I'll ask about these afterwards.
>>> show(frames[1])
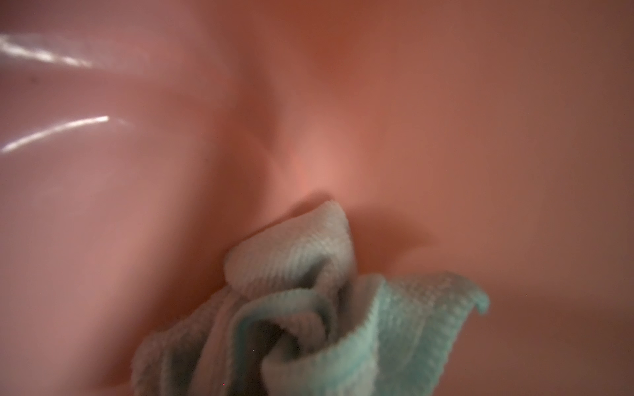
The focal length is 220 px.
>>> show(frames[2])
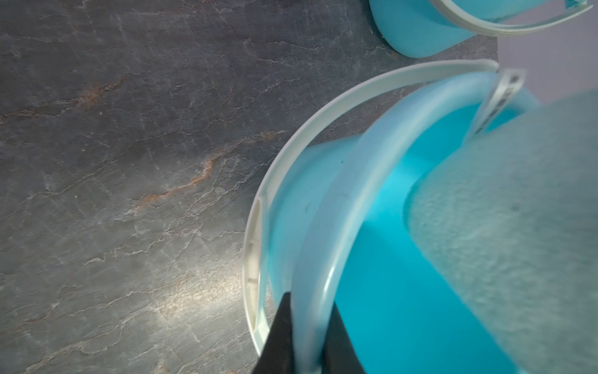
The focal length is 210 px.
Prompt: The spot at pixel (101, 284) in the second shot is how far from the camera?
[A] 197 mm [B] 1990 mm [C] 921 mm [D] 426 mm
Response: [A]

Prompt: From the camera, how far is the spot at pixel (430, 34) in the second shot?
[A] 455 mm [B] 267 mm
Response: [B]

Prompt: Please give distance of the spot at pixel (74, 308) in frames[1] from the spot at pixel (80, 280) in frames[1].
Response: 8 mm

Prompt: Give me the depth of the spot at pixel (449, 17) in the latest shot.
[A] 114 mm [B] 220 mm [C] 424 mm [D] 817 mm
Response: [B]

